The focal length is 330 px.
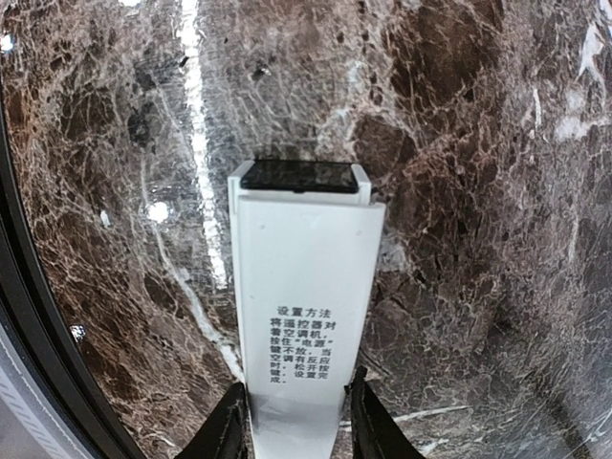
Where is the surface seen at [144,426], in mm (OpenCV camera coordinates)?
(-82, 106, 142)

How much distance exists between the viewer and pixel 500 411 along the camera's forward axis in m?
0.127

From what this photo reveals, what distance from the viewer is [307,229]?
6.3 centimetres

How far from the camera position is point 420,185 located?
8.6 cm

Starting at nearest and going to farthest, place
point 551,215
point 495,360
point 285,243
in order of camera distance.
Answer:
1. point 285,243
2. point 551,215
3. point 495,360

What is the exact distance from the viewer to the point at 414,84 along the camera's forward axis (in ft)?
0.249

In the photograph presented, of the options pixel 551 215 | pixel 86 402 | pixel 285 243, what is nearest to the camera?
pixel 285 243

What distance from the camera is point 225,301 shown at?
0.105m

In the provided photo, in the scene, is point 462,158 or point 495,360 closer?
point 462,158

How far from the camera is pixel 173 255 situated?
99mm

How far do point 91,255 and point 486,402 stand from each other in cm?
18.0

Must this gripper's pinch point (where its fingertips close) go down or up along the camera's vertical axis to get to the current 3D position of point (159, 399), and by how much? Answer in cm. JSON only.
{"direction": "down", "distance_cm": 2.7}

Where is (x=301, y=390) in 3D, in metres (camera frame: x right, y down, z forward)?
(0.001, 0.043, 0.082)

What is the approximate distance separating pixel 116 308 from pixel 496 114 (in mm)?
144

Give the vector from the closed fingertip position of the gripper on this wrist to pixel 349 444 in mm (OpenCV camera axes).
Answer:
(25, 53, 43)

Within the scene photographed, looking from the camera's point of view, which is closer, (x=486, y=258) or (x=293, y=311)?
(x=293, y=311)

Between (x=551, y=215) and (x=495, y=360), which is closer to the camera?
(x=551, y=215)

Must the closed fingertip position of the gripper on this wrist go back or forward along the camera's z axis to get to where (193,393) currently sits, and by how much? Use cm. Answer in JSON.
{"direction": "forward", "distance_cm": 3.2}

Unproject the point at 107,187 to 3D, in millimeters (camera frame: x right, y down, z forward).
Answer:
(-60, -13, 91)

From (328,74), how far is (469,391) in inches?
5.40

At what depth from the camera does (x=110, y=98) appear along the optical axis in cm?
8.0

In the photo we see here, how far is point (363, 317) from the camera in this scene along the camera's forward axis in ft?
0.233

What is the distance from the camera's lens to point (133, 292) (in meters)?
0.106

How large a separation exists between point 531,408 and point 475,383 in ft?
0.188

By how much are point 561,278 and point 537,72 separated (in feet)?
0.249

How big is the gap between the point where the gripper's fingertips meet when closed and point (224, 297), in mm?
40

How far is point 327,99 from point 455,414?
0.146m
